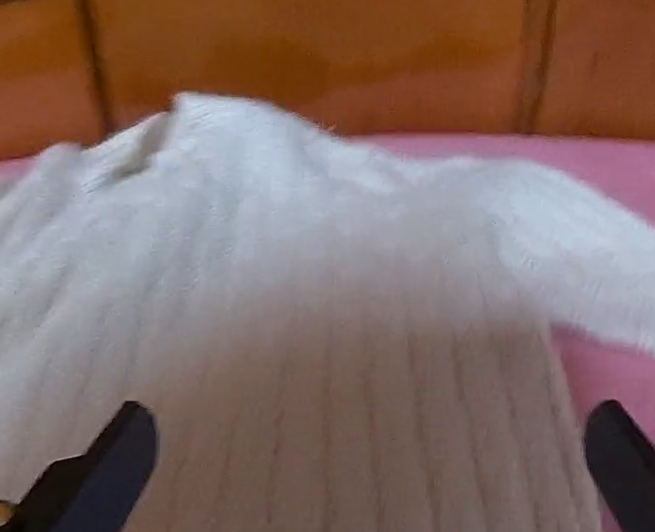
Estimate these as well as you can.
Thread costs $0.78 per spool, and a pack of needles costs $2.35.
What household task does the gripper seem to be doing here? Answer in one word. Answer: Folding
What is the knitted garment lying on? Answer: The knitted garment is lying on a pink surface.
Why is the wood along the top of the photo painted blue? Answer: It isn't blue; it's orange-brown.
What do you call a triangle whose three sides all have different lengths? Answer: A triangle with three sides of different lengths is called a scalene triangle.
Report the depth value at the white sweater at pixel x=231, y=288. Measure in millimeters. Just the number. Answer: 259
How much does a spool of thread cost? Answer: $0.78 per spool
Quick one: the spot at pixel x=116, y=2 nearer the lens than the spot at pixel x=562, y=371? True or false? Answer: False.
